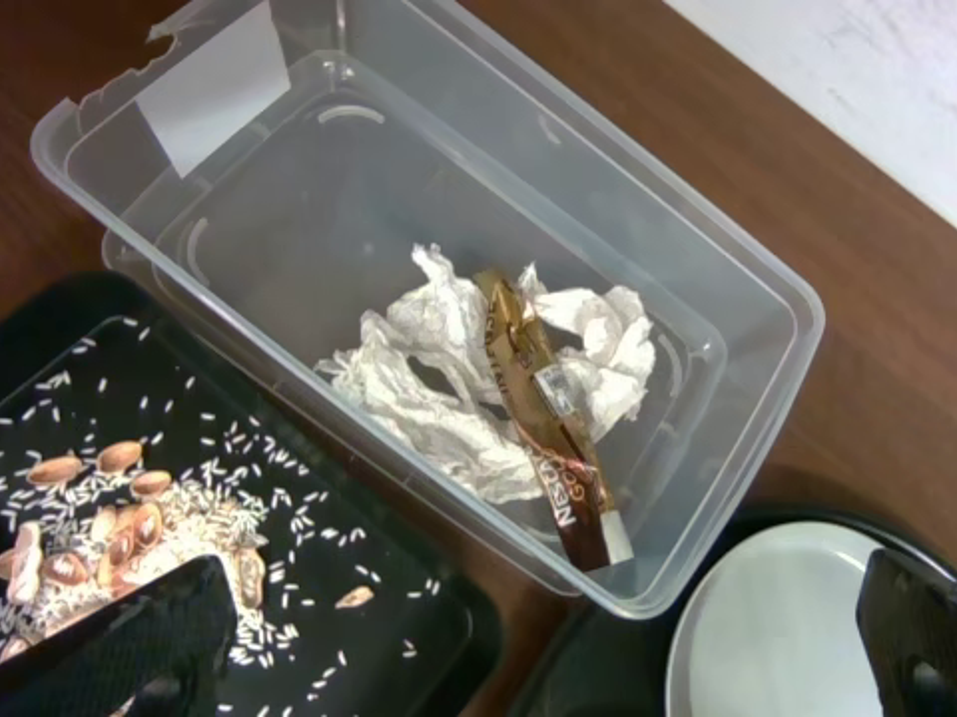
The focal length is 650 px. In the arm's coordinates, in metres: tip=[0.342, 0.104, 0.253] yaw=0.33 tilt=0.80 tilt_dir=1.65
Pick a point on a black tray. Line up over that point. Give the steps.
Black tray: at (92, 329)
Spot straight below the gripper: (425, 571)
Offset right in the picture ≈ -0.176 m
Offset up in the picture ≈ 0.116 m
Picture right, in the arm's axes = (cos(yaw), sin(yaw)) = (cos(0.33), sin(0.33)) = (0.946, 0.324)
Picture up, in the arm's axes = (-sin(yaw), cos(yaw)) = (-0.324, 0.946)
Move = offset right × picture right + offset up × picture up = -0.176 × (0.946, 0.324) + 0.116 × (-0.324, 0.946) = (-0.204, 0.053) m
Target = tip + move = (0.342, 0.104) + (-0.204, 0.053) = (0.138, 0.157) m
Distance to move = √((-0.204)² + 0.053²) = 0.211 m
Lined up before moving (within 0.02 m)? 0.211 ≥ 0.02, so no
